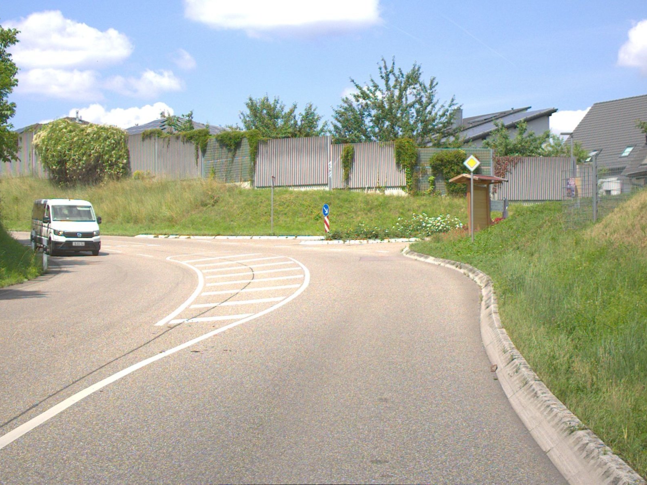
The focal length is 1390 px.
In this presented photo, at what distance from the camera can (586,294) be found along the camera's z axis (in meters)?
18.8

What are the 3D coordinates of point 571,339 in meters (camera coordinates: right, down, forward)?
(2.55, 0.99, 14.28)

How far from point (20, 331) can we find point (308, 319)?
4.53 m

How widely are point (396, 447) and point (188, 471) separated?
1677 millimetres

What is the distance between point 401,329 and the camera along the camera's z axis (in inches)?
760

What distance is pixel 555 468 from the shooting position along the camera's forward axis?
8688mm

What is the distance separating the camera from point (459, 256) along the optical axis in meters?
41.8

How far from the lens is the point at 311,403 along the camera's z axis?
37.8 feet

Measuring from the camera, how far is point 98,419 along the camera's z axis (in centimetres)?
1036

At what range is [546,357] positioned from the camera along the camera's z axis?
524 inches

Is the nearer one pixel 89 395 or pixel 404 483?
pixel 404 483

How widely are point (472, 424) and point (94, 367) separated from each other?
4904mm

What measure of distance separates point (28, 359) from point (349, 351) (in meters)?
3.75

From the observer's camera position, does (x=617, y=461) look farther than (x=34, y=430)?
No

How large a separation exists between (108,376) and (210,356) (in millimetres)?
2180

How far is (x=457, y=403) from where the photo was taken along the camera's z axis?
11.8 meters

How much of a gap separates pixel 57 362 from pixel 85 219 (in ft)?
142

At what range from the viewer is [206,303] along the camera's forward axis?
80.1 feet

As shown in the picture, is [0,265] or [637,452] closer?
[637,452]

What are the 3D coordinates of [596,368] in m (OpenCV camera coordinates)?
(2.34, 1.08, 11.92)

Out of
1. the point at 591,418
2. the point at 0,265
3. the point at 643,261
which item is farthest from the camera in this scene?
the point at 0,265

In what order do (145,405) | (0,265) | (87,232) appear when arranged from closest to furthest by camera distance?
(145,405)
(0,265)
(87,232)

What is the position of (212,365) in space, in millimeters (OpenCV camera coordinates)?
(-1149, 1268, 14306)
